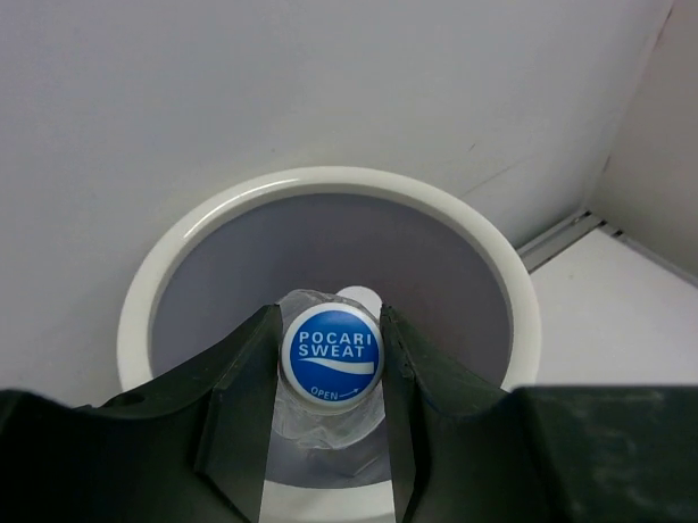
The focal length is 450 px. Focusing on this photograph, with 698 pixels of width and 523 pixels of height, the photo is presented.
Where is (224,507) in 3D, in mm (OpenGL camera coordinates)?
(-23, -46, -82)

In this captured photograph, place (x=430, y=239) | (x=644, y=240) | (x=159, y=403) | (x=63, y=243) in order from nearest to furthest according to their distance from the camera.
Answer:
(x=159, y=403)
(x=63, y=243)
(x=430, y=239)
(x=644, y=240)

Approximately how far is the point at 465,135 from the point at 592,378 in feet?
1.078

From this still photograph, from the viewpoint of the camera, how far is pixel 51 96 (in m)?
0.244

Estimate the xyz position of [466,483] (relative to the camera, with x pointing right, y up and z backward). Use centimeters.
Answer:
(1.4, -2.7, -5.3)

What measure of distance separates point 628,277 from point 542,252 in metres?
0.121

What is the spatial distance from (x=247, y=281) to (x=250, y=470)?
278 millimetres

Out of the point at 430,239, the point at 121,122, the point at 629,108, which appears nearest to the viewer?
the point at 121,122

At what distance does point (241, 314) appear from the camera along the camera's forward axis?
0.382 metres

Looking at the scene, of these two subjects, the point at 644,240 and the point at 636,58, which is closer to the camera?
the point at 636,58

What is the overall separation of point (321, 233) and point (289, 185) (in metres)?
0.054

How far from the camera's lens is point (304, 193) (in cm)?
35.4

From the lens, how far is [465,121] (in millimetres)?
468

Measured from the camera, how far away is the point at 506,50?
442 millimetres

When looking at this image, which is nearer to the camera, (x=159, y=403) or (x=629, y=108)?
(x=159, y=403)

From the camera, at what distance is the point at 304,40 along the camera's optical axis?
0.312 metres

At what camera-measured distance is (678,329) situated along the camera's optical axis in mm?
580

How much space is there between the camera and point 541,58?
483 mm

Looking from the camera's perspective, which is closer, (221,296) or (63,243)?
(63,243)

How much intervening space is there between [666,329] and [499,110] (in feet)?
1.209

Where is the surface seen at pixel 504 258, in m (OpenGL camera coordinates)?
(0.103, 0.002, -0.296)

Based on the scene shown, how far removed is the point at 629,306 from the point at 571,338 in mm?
109

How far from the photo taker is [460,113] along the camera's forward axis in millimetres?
456
